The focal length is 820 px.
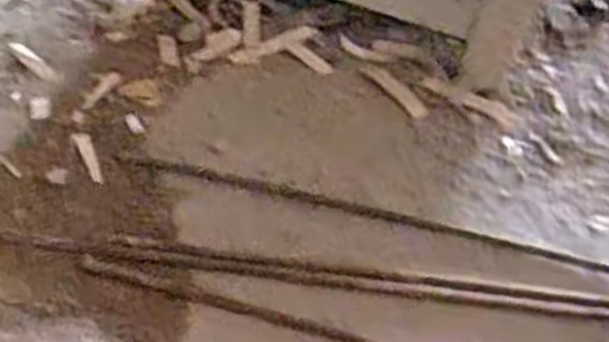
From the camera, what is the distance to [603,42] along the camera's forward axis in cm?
111.9

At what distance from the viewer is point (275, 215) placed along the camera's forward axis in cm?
79.5

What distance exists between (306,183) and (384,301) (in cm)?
17.1

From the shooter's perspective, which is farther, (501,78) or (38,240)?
(501,78)

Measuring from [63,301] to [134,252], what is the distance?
0.08 metres

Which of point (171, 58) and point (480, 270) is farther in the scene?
point (171, 58)

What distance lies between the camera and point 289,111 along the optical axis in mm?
931

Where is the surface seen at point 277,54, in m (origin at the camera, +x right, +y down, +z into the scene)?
(-0.033, -0.140, 0.981)

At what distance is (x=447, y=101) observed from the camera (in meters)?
0.97

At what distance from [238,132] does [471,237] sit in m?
0.26

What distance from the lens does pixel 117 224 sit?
2.458 feet

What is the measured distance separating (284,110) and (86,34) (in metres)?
0.26

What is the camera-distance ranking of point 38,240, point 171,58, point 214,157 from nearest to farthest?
point 38,240
point 214,157
point 171,58

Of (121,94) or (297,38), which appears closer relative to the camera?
(121,94)

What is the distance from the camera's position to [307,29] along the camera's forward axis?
3.327ft

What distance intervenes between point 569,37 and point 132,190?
634 millimetres

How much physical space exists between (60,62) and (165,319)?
0.37m

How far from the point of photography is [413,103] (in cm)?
96.2

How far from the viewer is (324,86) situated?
3.159 feet

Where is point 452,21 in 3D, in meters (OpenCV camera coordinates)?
(0.170, -0.176, 0.982)

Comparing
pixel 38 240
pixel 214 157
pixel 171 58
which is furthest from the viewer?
pixel 171 58

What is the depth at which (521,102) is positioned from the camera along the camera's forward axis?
99.9cm

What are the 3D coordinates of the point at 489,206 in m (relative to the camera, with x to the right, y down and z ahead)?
(0.181, 0.034, 0.858)
